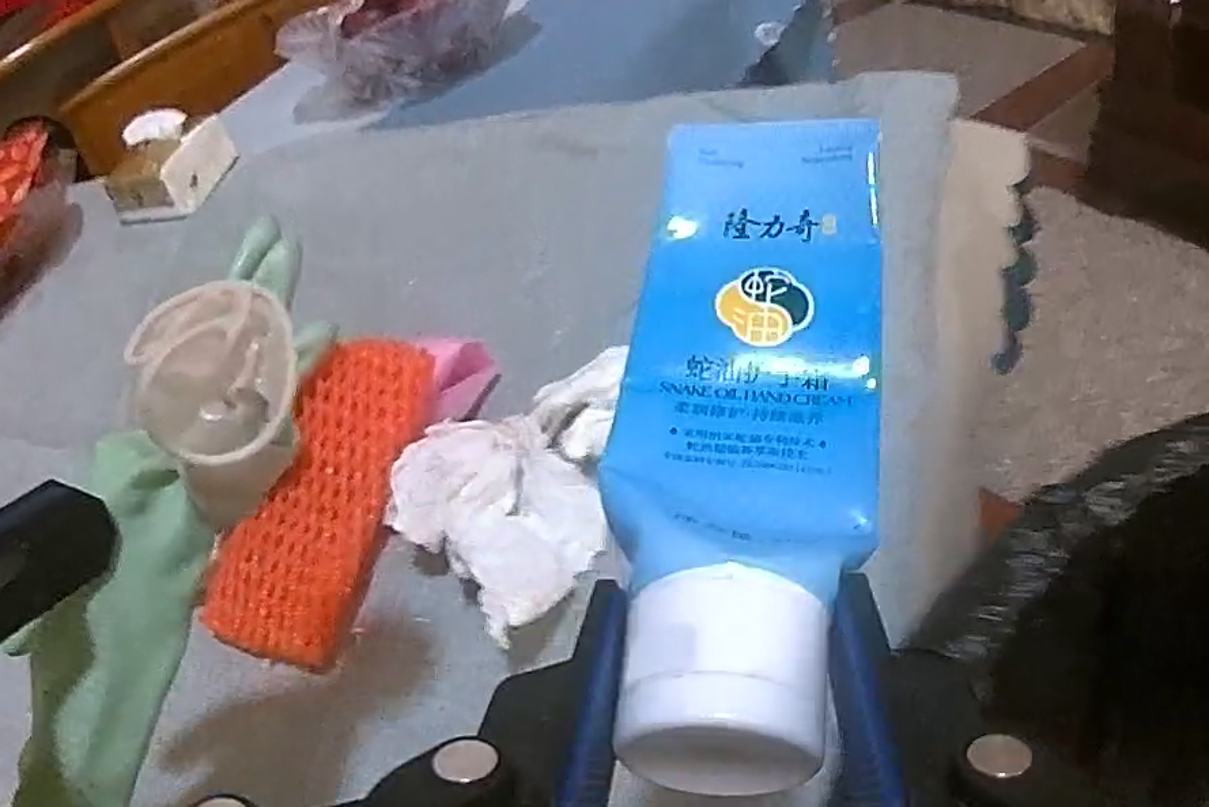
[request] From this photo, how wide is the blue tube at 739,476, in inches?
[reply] 1.8 in
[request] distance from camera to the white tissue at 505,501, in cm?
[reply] 27.8 cm
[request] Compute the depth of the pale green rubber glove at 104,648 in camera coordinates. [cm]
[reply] 12.6 cm
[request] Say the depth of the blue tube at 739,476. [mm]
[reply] 133 mm
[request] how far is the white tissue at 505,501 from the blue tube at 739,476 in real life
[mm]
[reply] 167 mm
